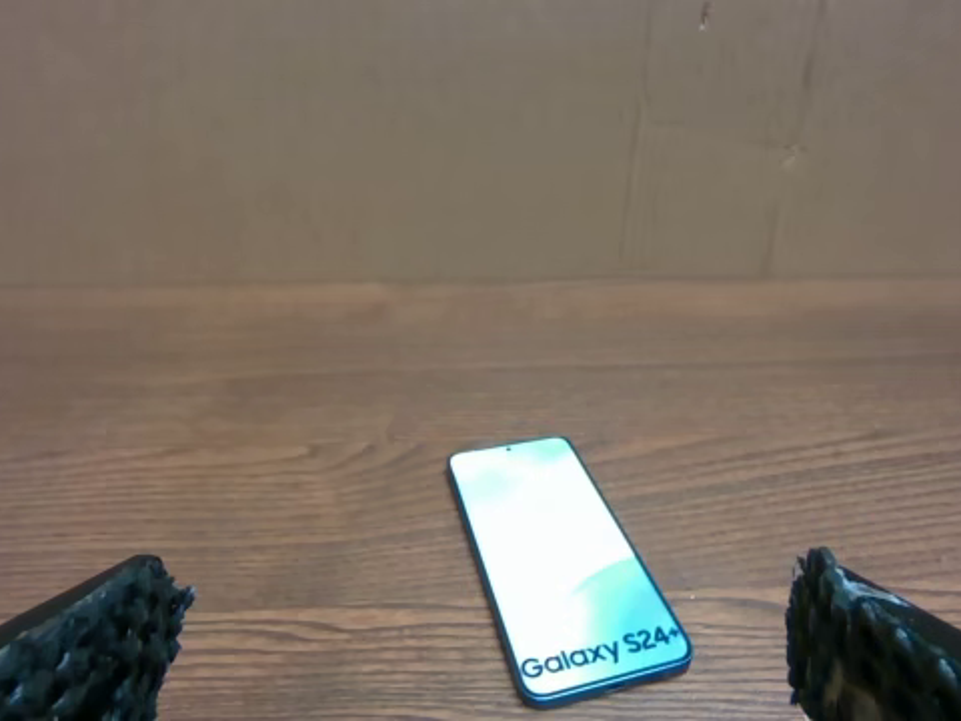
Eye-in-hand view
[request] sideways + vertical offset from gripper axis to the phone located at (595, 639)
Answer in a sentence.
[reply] In the gripper's own frame, pointing the fingers straight at the phone located at (595, 639) calls for a shift of 4.4 centimetres to the right and 15.1 centimetres down.
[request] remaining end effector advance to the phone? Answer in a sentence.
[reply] The phone lies ahead of the gripper tips, along the gripper axis, by 12.2 centimetres.
